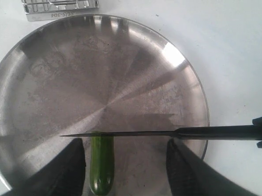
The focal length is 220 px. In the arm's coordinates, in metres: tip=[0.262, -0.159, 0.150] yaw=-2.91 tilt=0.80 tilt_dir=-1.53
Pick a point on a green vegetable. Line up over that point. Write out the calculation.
Green vegetable: pixel (102, 168)
Where the gripper would land: (102, 172)
Offset right in the picture ~ -0.001 m
Offset up in the picture ~ 0.003 m
Picture right, in the arm's axes = (cos(yaw), sin(yaw)) = (cos(-2.91), sin(-2.91)) = (-0.973, -0.230)
Picture up, in the arm's axes = (-sin(yaw), cos(yaw)) = (0.230, -0.973)
Move = offset right * picture right + offset up * picture up = -0.001 * (-0.973, -0.230) + 0.003 * (0.230, -0.973) = (0.002, -0.003) m
New position = tip + move = (0.262, -0.159) + (0.002, -0.003) = (0.264, -0.162) m
Distance to move = sqrt(0.002**2 + (-0.003)**2) = 0.004 m
Lined up already (within 0.02 m)? 0.004 < 0.02, so yes
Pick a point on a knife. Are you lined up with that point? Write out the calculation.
Knife: pixel (158, 133)
Where the gripper would land: (102, 172)
Offset right in the picture ~ 0.071 m
Offset up in the picture ~ 0.049 m
Picture right, in the arm's axes = (cos(yaw), sin(yaw)) = (cos(-2.91), sin(-2.91)) = (-0.973, -0.230)
Picture up, in the arm's axes = (-sin(yaw), cos(yaw)) = (0.230, -0.973)
Move = offset right * picture right + offset up * picture up = 0.071 * (-0.973, -0.230) + 0.049 * (0.230, -0.973) = (-0.058, -0.064) m
New position = tip + move = (0.262, -0.159) + (-0.058, -0.064) = (0.204, -0.223) m
Distance to move = sqrt((-0.058)**2 + (-0.064)**2) = 0.086 m
Lined up (within 0.02 m)? 0.086 >= 0.02, so no
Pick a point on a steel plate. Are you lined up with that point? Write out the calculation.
Steel plate: pixel (92, 66)
Where the gripper would land: (102, 172)
Offset right in the picture ~ -0.017 m
Offset up in the picture ~ 0.137 m
Picture right, in the arm's axes = (cos(yaw), sin(yaw)) = (cos(-2.91), sin(-2.91)) = (-0.973, -0.230)
Picture up, in the arm's axes = (-sin(yaw), cos(yaw)) = (0.230, -0.973)
Move = offset right * picture right + offset up * picture up = -0.017 * (-0.973, -0.230) + 0.137 * (0.230, -0.973) = (0.048, -0.129) m
New position = tip + move = (0.262, -0.159) + (0.048, -0.129) = (0.310, -0.288) m
Distance to move = sqrt(0.048**2 + (-0.129)**2) = 0.138 m
Lined up (within 0.02 m)? 0.138 >= 0.02, so no
